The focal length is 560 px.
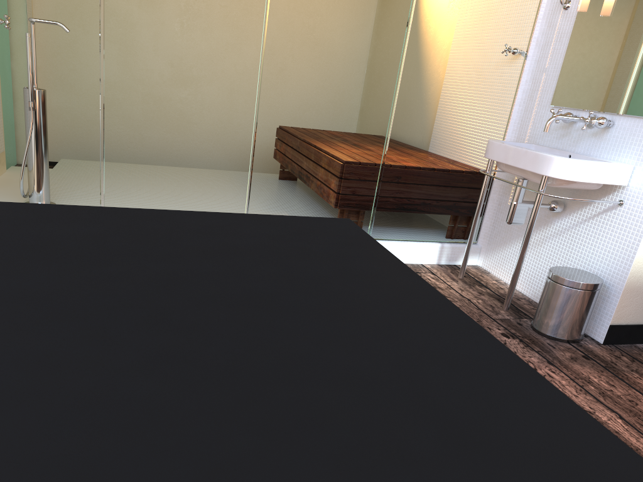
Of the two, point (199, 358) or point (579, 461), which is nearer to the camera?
point (579, 461)

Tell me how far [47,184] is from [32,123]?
27 centimetres

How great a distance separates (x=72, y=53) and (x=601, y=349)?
2.56m

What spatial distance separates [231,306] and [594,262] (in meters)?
2.42

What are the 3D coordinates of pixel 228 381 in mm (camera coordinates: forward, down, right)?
(307, 65, -51)

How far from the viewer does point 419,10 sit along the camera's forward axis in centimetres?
269

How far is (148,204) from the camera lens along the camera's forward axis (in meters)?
2.67

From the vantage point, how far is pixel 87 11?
2.32 metres

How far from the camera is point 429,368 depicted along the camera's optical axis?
0.35 m

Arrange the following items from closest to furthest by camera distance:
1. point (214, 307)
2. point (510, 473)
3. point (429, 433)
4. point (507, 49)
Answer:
point (510, 473), point (429, 433), point (214, 307), point (507, 49)

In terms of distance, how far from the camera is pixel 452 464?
264 millimetres

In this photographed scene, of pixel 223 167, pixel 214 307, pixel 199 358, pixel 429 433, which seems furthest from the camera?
pixel 223 167

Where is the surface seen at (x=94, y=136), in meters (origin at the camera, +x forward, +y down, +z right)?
(2.49, -0.57, -1.02)

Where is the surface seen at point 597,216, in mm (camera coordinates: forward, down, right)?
(2446, -204, 1213)

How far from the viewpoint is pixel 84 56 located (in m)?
2.37

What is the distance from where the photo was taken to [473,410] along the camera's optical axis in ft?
1.02

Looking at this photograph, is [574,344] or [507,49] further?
[507,49]

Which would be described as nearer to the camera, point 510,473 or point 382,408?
point 510,473

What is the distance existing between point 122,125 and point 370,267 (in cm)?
228

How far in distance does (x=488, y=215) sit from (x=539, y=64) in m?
0.84

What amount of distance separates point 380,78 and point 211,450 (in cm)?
271

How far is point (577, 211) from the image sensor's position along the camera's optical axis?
8.41 ft

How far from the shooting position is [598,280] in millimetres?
2319
